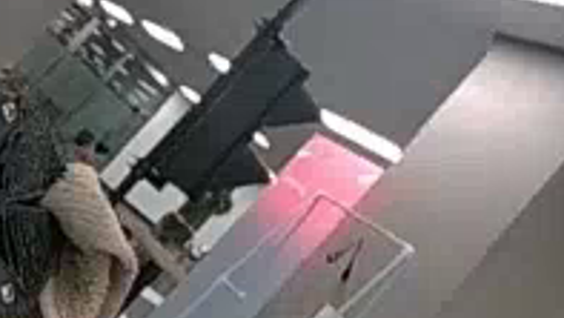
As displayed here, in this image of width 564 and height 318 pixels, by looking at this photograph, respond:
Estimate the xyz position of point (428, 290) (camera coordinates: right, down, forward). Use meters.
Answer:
(0.553, 0.501, 2.332)

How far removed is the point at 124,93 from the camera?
9261 millimetres

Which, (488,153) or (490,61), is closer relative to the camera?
(488,153)

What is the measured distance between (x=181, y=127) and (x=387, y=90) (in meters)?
2.489

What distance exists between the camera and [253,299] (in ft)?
9.136

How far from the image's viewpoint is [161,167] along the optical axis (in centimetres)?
249.3

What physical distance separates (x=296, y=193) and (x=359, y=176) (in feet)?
1.059

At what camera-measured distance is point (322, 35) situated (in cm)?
475.6

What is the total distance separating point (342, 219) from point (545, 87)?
1024 mm

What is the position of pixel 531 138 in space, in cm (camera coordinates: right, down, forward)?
(99.5, -7.8, 249.6)

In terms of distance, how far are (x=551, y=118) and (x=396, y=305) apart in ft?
3.188

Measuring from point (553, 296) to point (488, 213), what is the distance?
2.063 feet

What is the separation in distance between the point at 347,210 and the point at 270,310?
567 mm

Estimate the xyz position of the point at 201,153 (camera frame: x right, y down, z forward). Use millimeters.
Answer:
(-322, -20, 2505)

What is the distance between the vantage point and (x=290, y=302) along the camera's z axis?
8.733ft

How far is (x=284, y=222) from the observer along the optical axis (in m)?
2.950

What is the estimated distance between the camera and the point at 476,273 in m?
2.304

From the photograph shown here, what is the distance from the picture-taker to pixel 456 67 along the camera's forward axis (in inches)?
141.07

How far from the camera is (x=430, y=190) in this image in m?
2.623
